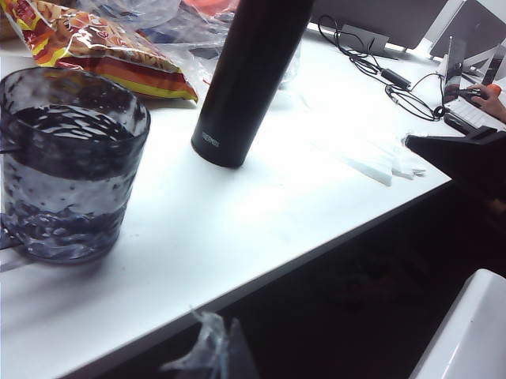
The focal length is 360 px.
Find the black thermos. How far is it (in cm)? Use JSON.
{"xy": [253, 71], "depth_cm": 32.5}
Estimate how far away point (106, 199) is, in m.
0.208
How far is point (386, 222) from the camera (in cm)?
46.7
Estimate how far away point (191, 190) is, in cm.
33.2
